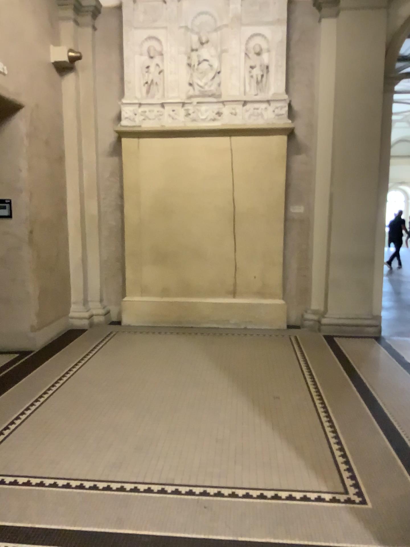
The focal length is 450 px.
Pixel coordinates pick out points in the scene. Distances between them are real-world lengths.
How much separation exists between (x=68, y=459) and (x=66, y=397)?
982 millimetres

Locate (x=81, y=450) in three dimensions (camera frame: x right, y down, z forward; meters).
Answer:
(-0.81, 1.20, 2.95)

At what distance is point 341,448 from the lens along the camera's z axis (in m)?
2.96

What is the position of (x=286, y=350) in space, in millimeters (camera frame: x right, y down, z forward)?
(912, 922, 4996)

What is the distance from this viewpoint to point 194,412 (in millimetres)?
3523

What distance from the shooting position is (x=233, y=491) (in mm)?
2541

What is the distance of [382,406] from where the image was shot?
3.62 m

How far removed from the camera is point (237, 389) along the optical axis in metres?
3.98

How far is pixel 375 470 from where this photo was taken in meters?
2.74

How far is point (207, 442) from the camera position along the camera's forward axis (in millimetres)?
3072

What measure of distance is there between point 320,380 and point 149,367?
1663 millimetres

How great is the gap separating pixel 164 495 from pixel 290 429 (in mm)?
1117

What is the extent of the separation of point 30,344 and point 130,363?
123 cm

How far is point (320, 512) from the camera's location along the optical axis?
2363mm

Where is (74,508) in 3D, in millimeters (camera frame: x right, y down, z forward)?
(-690, 1284, 2393)

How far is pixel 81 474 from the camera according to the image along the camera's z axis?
269 centimetres
